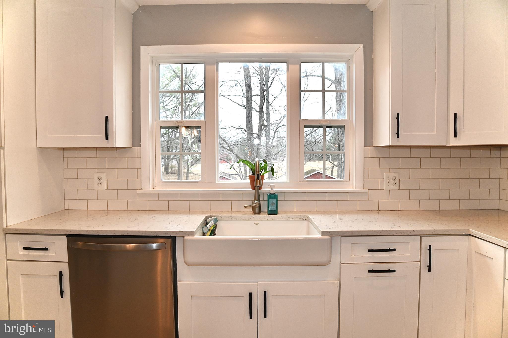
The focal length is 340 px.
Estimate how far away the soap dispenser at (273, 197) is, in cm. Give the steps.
Edges: (272, 183), (272, 214)
Physical size ≈ 21.2 cm
Size in the image = 214 - 183 = 31 px
Distance = focal length · physical size / size in the image = 340 · 21.2 / 31 = 232.5 cm
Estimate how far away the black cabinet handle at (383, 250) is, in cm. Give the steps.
Edges: (367, 250), (395, 250)
Physical size ≈ 14.8 cm
Size in the image = 395 - 367 = 28 px
Distance = focal length · physical size / size in the image = 340 · 14.8 / 28 = 179.7 cm
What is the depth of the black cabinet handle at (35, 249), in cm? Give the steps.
Edges: (22, 248), (48, 249)
Physical size ≈ 14.1 cm
Size in the image = √((48 - 22)² + (249 - 248)²) = 26 px
Distance = focal length · physical size / size in the image = 340 · 14.1 / 26 = 184.4 cm
